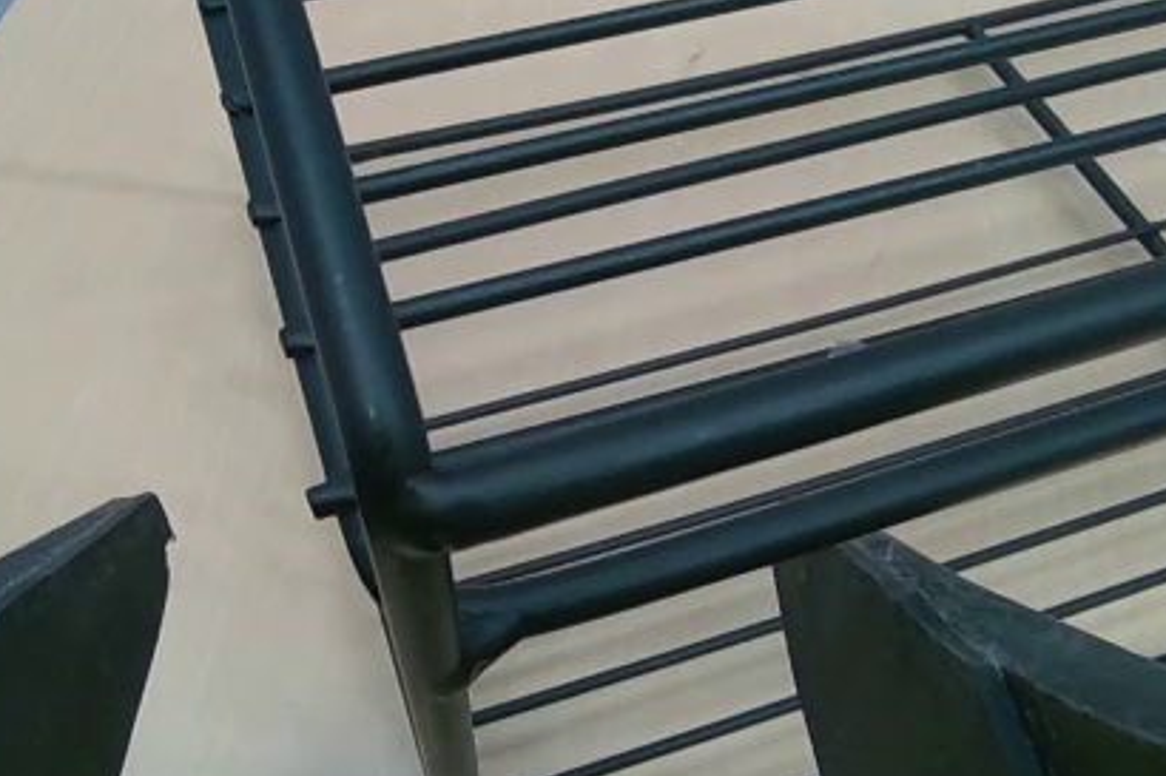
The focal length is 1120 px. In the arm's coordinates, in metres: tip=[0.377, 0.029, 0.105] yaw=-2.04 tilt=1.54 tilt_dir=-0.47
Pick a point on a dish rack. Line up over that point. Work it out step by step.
Dish rack: at (1090, 203)
Going straight down, the gripper lands at: (489, 744)
Offset right in the image ≈ 0.161 m
Offset up in the image ≈ 0.143 m
Image right, in the arm's axes = (cos(yaw), sin(yaw)) = (cos(-2.04), sin(-2.04)) = (-0.452, -0.892)
Image up, in the arm's axes = (-sin(yaw), cos(yaw)) = (0.892, -0.452)
Move = offset right × image right + offset up × image up = 0.161 × (-0.452, -0.892) + 0.143 × (0.892, -0.452) = (0.055, -0.208) m
Goal = tip + move = (0.377, 0.029) + (0.055, -0.208) = (0.432, -0.179) m
Length of the move = √(0.055² + (-0.208)²) = 0.215 m
Already lined up (within 0.02 m)? 0.215 ≥ 0.02, so no
